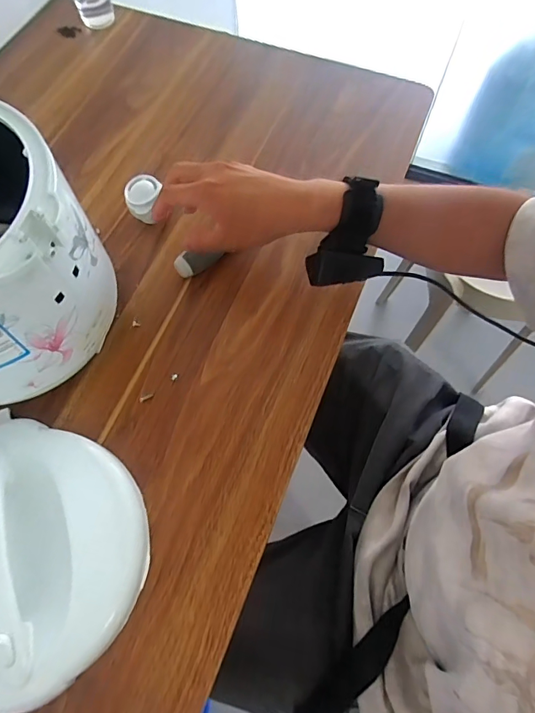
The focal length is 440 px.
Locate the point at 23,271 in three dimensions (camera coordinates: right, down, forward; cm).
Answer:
(-15.5, -5.4, 27.8)

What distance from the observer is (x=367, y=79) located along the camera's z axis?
60.0 centimetres

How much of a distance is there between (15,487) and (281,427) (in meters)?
0.23

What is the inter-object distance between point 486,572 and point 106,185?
560mm

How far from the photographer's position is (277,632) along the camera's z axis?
462mm

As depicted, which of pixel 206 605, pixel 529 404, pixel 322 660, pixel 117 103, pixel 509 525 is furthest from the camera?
pixel 117 103

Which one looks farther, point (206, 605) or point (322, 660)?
point (322, 660)

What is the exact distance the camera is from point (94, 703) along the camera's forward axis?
1.074 ft

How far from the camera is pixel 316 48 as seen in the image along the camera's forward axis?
3.657 ft

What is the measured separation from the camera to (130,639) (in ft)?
1.13

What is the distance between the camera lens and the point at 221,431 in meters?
0.41

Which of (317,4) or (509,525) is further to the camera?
(317,4)

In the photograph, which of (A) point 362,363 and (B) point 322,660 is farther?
(A) point 362,363

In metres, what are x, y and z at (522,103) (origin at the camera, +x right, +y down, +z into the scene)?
(0.682, -0.678, 1.169)

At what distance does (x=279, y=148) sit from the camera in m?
0.54

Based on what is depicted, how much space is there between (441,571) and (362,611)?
0.14 meters

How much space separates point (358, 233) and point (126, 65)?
1.658ft

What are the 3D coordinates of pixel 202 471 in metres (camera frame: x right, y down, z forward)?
(-0.059, 0.104, 0.392)

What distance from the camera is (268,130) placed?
21.94 inches

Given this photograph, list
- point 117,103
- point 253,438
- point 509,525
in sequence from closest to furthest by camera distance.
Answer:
point 509,525
point 253,438
point 117,103

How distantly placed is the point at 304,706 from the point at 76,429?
0.38 m

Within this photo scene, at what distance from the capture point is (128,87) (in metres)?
0.61

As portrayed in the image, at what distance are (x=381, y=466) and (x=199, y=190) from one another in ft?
1.19
